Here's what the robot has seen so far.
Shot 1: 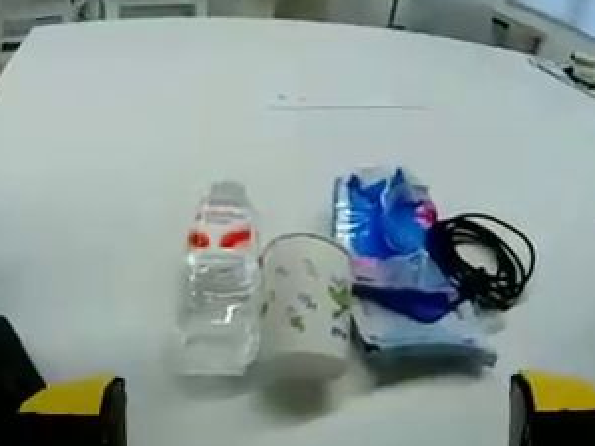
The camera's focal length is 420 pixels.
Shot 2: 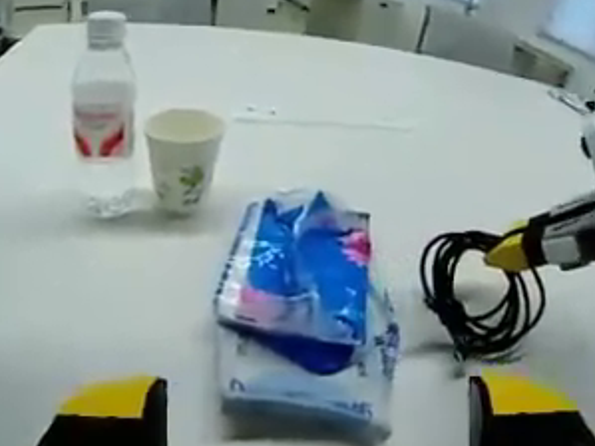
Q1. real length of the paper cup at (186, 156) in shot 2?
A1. Roughly 9.5 centimeters at its longest.

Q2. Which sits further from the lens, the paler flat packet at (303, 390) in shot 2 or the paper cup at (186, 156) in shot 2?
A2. The paper cup, by depth.

